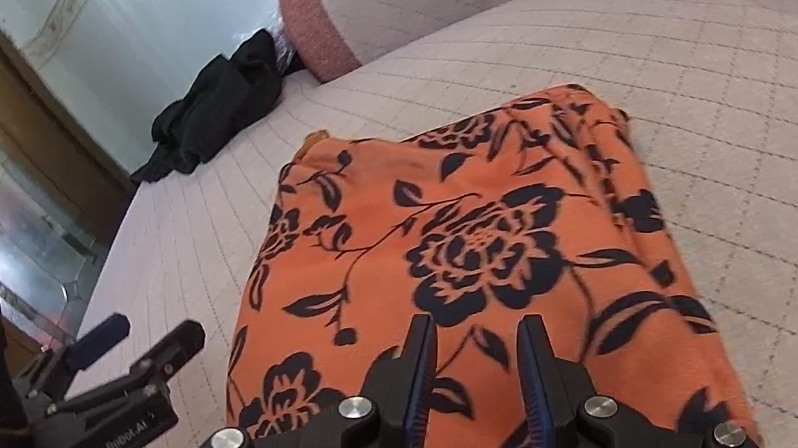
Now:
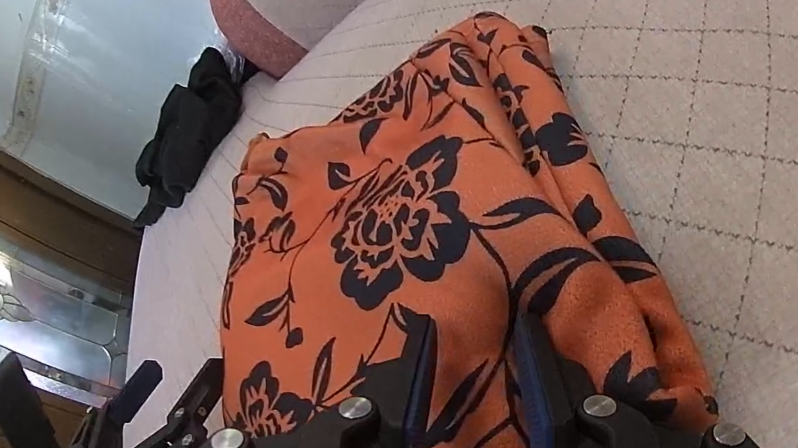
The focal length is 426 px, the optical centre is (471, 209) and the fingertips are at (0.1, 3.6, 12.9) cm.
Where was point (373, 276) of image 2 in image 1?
[455, 297]
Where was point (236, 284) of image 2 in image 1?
[272, 269]
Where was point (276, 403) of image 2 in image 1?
[315, 397]
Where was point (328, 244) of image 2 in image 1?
[401, 256]
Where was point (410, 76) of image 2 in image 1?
[503, 122]
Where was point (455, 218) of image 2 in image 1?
[551, 255]
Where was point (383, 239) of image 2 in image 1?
[471, 264]
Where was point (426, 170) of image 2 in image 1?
[524, 210]
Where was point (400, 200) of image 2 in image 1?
[494, 233]
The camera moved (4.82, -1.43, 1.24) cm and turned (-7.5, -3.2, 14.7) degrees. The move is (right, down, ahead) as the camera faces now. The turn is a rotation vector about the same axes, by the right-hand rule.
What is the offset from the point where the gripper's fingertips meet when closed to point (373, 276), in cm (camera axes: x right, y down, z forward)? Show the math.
Same point in image 1: (455, 297)
Lens distortion: small
With the camera's turn undone = (455, 297) rotated by (7.5, 3.2, -14.7) degrees = (494, 239)
Shift in x = 494 − 373 = 121 px
Pixels from centre = 494 − 471 = 23 px
Depth = (focal length × move right − pixels from centre × move ahead) ÷ shift = (426 × 4.82 − 23 × 1.24) ÷ 121 = (2053.32 − 28.52) ÷ 121 = 2024.8 ÷ 121 = 16.7 cm
Right of the camera = (x − centre x) × depth ÷ focal length = (373 − 471) × 16.7 ÷ 426 = -3.8 cm
Down from the camera = (y − centre y) × depth ÷ focal length = (276 − 209) × 16.7 ÷ 426 = 2.6 cm
Offset = (right, down, depth) − fingertips = (-3.8, 2.6, 16.7) − (0.1, 3.6, 12.9) = (-3.9, -1.0, 3.8) cm
Between the fingers? no
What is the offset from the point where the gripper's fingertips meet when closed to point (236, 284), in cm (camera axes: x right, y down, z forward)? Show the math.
Same point in image 1: (272, 269)
Lens distortion: too large to triangulate
Estimated depth ≈ 22.6 cm
Right of the camera ≈ -14.2 cm
Down from the camera ≈ 4.5 cm
Offset = (right, down, depth) − fingertips = (-14.2, 4.5, 22.6) − (0.1, 3.6, 12.9) = (-14.3, 0.9, 9.7) cm
Between the fingers? no
